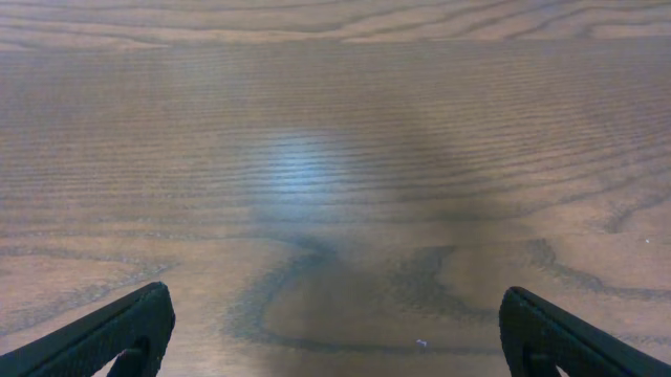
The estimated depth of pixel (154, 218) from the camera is 19.8 centimetres.
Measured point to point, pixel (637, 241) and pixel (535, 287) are 7.7 centimetres apart.
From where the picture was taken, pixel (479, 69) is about 27.0 centimetres away.
